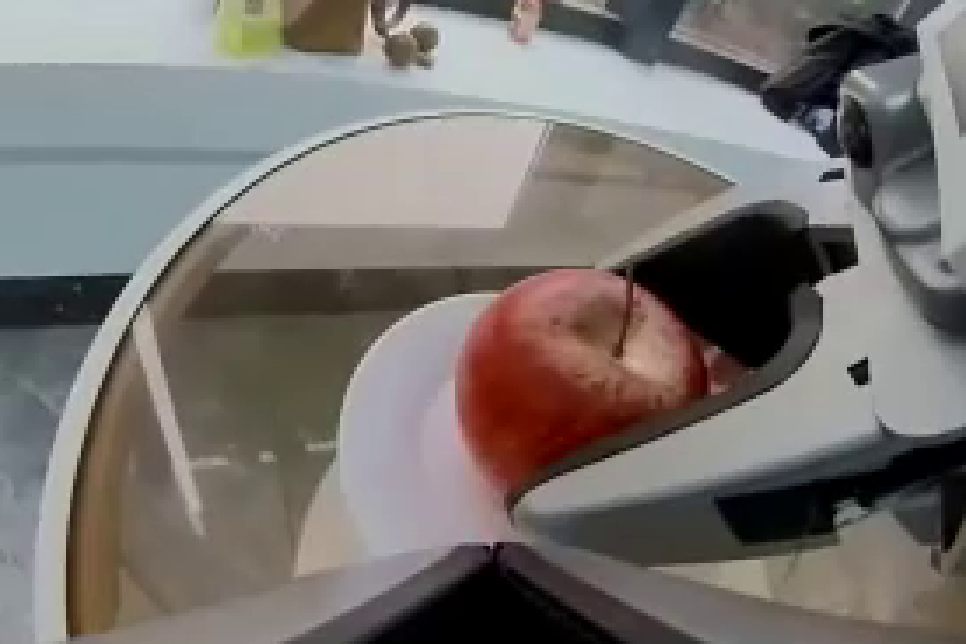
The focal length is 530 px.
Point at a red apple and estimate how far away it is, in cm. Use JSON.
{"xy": [551, 376], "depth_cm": 13.8}
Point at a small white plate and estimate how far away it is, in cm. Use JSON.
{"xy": [411, 488], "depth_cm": 18.0}
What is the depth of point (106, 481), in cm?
14.8
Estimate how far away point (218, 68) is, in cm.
48.3
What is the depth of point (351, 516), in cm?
16.8
